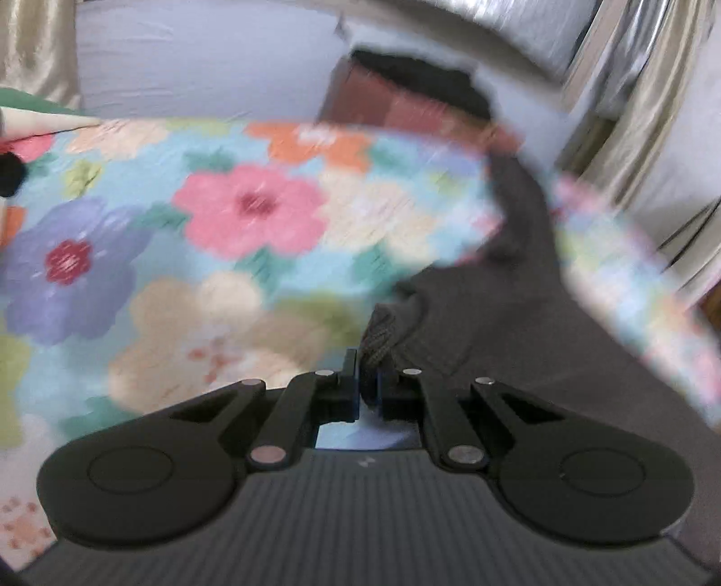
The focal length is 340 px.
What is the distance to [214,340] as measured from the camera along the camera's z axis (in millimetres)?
195

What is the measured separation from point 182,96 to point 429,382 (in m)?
0.81

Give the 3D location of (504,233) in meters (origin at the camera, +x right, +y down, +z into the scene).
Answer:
(0.172, -0.064, 0.387)

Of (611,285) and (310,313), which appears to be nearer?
(310,313)

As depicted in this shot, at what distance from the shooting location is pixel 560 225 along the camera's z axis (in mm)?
468

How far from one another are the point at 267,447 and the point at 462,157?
1.753 ft

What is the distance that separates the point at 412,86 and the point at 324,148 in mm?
277

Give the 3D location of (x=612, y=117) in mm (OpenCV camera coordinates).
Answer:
(966, -654, 915)

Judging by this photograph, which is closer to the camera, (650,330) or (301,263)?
(301,263)

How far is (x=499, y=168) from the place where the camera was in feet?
1.68

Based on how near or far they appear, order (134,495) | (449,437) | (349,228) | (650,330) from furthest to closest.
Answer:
(650,330), (349,228), (449,437), (134,495)

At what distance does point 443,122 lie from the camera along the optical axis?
587mm

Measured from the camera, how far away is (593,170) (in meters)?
1.02

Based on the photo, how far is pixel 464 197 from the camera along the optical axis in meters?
0.42

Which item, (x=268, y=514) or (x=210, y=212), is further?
(x=210, y=212)

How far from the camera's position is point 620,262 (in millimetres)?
498

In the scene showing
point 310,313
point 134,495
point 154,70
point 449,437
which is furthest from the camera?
point 154,70

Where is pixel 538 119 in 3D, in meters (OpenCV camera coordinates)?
(0.642, -0.611, 1.009)

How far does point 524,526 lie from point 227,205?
29.6cm

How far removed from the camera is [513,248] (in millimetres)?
355

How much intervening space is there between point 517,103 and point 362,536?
1217 mm

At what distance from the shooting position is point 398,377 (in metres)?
0.11

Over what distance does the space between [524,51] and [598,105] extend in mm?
523
